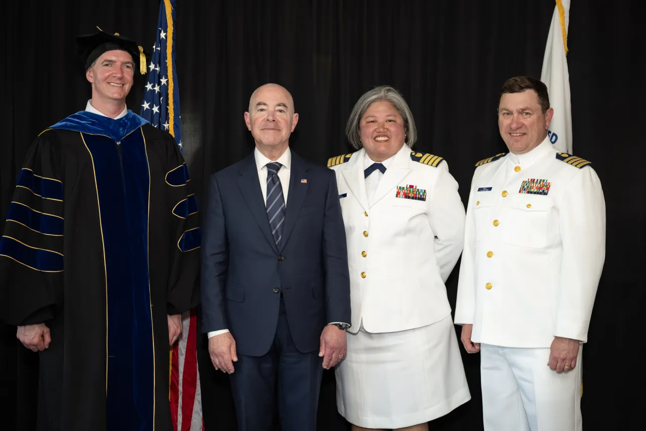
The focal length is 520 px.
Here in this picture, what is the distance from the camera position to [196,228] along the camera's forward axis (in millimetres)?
2729

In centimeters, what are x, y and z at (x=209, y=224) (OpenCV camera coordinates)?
(-53, 4, 241)

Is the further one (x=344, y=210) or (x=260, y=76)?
(x=260, y=76)

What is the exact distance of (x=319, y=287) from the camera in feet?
8.00

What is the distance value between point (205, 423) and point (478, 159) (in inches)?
101

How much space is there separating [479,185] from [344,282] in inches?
35.6

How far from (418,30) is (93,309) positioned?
103 inches

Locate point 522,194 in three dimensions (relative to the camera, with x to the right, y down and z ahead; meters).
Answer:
(0.95, -0.10, 2.46)

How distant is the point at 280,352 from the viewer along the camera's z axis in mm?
2410

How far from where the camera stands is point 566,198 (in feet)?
7.60

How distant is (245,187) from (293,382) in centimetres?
93

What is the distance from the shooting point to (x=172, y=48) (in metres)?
3.24

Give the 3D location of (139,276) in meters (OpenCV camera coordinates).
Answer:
(-0.89, 0.29, 2.49)

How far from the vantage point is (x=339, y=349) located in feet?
7.97

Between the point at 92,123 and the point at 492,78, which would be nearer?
the point at 92,123

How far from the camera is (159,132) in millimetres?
2723

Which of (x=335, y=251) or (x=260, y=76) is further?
(x=260, y=76)

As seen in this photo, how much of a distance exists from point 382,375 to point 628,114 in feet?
7.90

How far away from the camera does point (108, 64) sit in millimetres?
2596

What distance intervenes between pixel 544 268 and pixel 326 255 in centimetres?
101

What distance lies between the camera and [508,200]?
2488 millimetres
